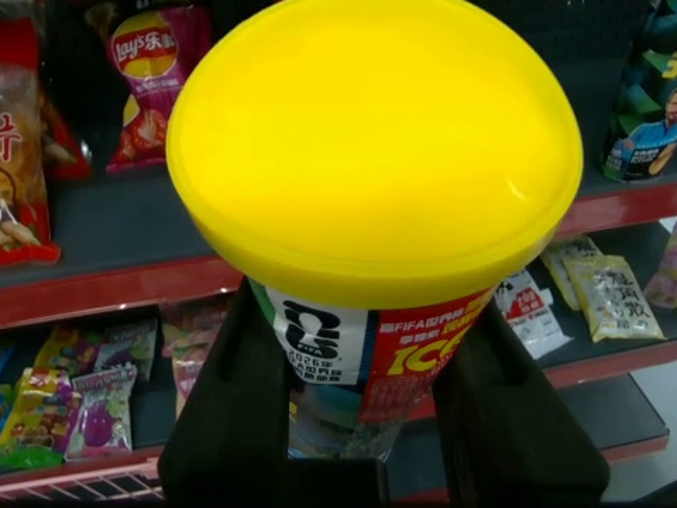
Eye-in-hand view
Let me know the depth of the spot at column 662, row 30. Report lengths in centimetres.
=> 42.4cm
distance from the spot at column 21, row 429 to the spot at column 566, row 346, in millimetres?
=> 953mm
